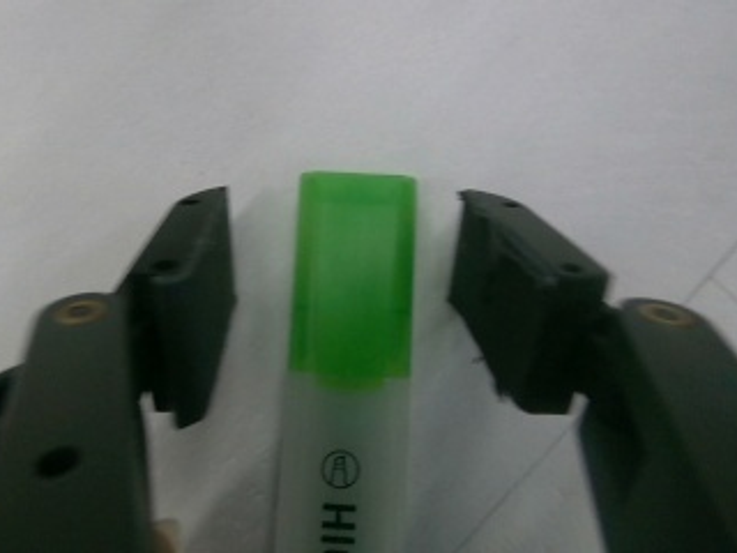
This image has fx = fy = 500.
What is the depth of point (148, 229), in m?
0.109
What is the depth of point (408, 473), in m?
0.102
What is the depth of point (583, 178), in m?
0.107
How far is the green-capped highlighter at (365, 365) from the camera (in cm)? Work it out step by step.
Physical size: about 2.3 cm
Opposite edges: (289, 360), (411, 368)
Size in pixels = sqrt((411 - 289)^2 + (368 - 360)^2) = 122 px
Distance from the camera = focal length * physical size / size in pixels = 500 * 2.3 / 122 = 9.4 cm
